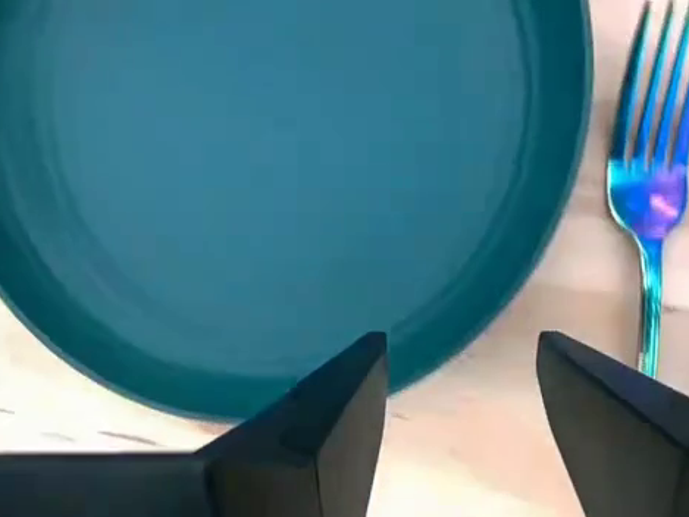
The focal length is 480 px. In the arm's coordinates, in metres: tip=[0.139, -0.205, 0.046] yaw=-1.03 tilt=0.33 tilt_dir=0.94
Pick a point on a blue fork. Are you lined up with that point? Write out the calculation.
Blue fork: pixel (655, 191)
Where the gripper would land: (466, 323)
Offset right in the image ≈ 0.059 m
Offset up in the image ≈ 0.040 m
Image right, in the arm's axes = (cos(yaw), sin(yaw)) = (cos(-1.03), sin(-1.03)) = (0.515, -0.857)
Image up, in the arm's axes = (-sin(yaw), cos(yaw)) = (0.857, 0.515)
Move = offset right · image right + offset up · image up = 0.059 · (0.515, -0.857) + 0.040 · (0.857, 0.515) = (0.065, -0.030) m
Target = tip + move = (0.139, -0.205) + (0.065, -0.030) = (0.204, -0.235) m
Distance to move = √(0.065² + (-0.030)²) = 0.072 m
Lined up (within 0.02 m)? 0.072 ≥ 0.02, so no
